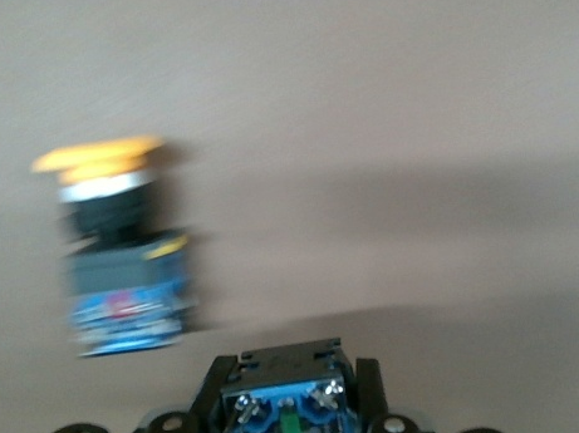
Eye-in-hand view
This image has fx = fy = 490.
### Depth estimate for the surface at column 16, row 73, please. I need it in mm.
About 202mm from the camera.

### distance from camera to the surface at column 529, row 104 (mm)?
Maybe 187mm.

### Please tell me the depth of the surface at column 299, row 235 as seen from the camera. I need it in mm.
Its depth is about 202mm.

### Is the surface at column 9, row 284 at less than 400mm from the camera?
Yes.

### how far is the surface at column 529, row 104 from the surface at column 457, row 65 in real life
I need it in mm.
approx 33mm

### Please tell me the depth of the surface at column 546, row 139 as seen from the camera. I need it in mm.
The camera is 188mm from the surface at column 546, row 139.

